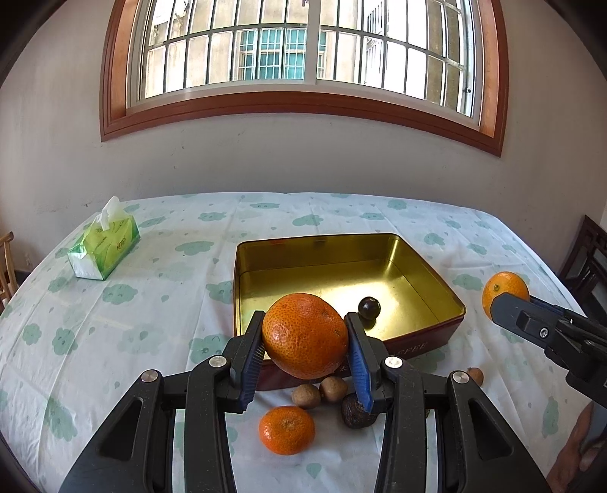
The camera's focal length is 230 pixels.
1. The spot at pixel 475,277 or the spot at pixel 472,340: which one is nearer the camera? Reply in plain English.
the spot at pixel 472,340
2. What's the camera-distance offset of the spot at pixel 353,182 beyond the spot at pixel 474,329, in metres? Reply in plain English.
0.474 meters.
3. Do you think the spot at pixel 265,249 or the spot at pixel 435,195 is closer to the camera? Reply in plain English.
The spot at pixel 265,249 is nearer.
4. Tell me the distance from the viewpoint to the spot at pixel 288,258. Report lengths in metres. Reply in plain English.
Depth: 0.324 meters.
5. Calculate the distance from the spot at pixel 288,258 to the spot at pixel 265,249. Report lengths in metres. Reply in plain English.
About 0.037 meters.
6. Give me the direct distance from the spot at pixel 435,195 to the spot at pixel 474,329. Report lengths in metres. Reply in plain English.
I get 0.648 meters.
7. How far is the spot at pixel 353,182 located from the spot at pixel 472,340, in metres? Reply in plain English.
Straight line: 0.600 meters.
